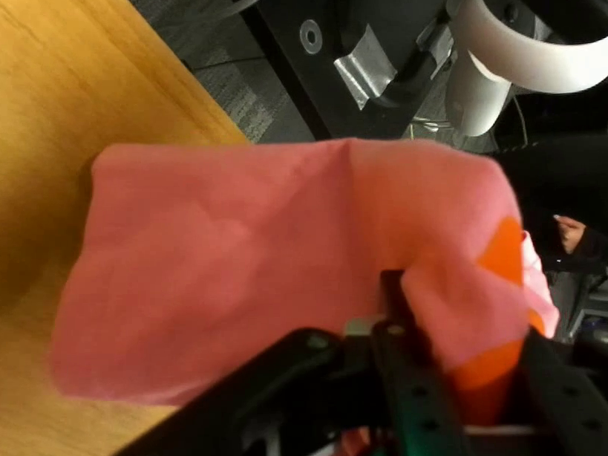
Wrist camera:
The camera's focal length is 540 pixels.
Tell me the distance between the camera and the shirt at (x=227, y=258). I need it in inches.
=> 7.8
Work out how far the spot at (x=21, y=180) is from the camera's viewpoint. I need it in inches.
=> 9.0
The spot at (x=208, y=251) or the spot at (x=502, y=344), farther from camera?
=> spot at (x=208, y=251)
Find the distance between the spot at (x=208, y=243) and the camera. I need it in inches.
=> 7.8
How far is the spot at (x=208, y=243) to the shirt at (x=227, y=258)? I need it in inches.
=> 0.4
